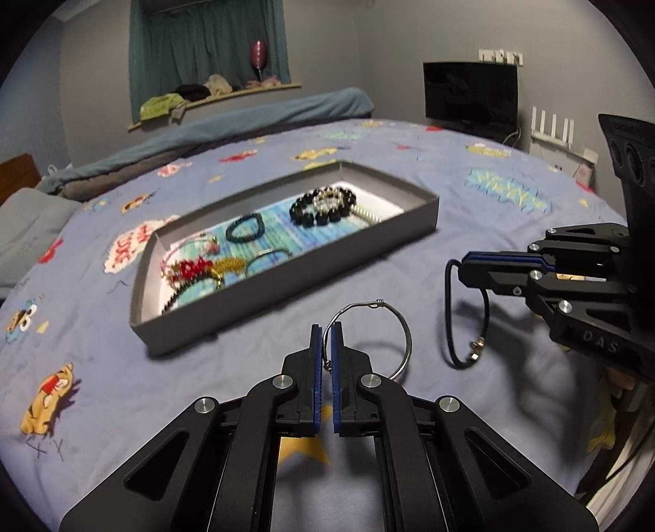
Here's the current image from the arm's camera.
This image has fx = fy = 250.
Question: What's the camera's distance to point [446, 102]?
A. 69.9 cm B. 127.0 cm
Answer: B

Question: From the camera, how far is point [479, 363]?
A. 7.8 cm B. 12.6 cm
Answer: B

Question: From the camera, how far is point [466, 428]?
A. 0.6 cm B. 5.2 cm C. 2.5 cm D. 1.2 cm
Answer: B

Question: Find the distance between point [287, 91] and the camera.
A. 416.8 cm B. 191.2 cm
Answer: B

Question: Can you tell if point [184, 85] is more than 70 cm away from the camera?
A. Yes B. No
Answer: A

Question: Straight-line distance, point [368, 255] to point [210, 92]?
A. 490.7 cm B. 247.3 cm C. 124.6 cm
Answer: B

